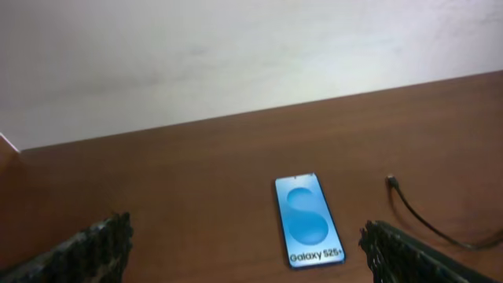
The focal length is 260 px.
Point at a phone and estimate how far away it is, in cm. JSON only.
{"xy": [313, 244], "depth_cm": 35.1}
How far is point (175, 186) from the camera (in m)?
0.48
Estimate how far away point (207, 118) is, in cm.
64.5
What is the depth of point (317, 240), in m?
0.35
